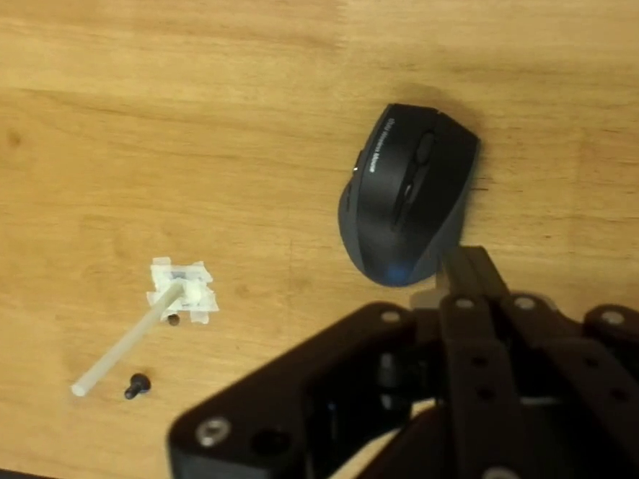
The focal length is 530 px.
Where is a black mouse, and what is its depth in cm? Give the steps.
Pixel: (404, 196)
Endpoints: (385, 285), (424, 108)
Apparent size = sqrt((424 - 385)**2 + (285 - 108)**2) = 181 px
Physical size ~ 10.1 cm
Distance = focal length * physical size / apparent size = 530 * 10.1 / 181 = 29.6 cm
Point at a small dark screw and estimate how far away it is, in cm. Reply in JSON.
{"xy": [138, 387], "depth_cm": 36.9}
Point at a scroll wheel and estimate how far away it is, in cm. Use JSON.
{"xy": [423, 151], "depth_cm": 26.8}
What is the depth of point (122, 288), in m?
0.357
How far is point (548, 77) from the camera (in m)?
0.275
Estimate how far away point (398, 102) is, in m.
0.291
